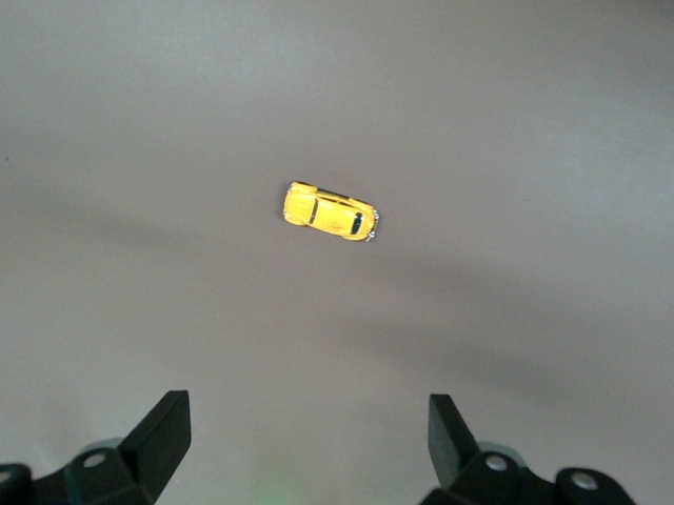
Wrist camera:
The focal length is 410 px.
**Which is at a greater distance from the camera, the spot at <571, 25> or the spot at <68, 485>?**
The spot at <571, 25>

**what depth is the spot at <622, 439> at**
~54.7 centimeters

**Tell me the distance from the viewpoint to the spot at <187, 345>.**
~54.2 centimeters

